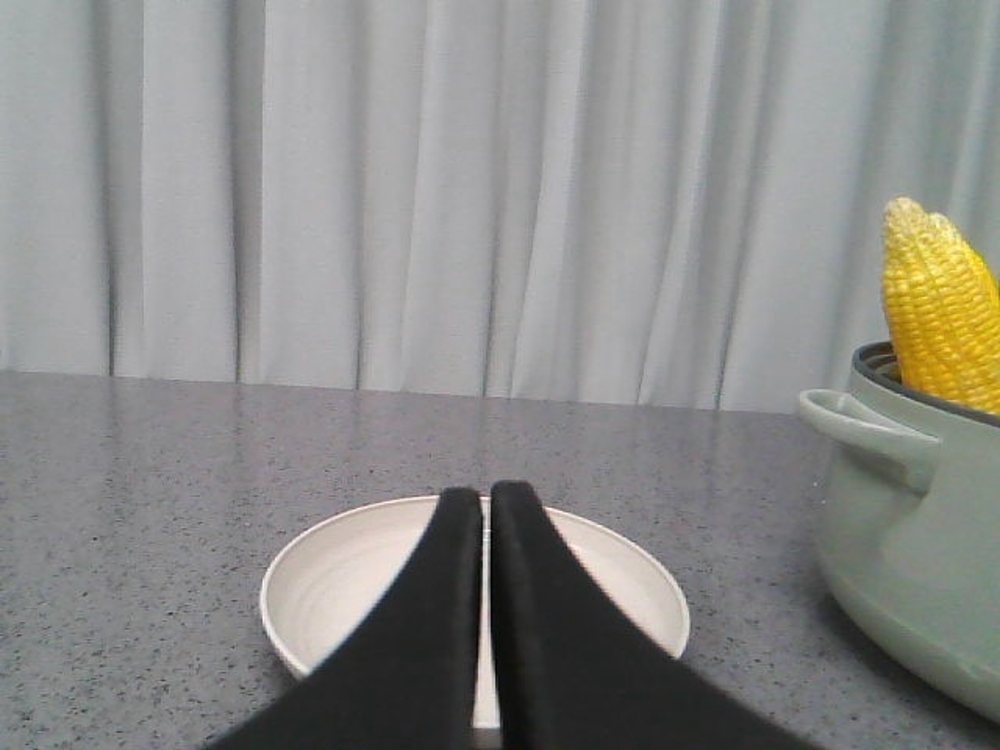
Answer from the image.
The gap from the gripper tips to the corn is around 31 centimeters.
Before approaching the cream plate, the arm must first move 7 centimeters left and 18 centimeters down.
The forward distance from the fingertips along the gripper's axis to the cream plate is 22 centimeters.
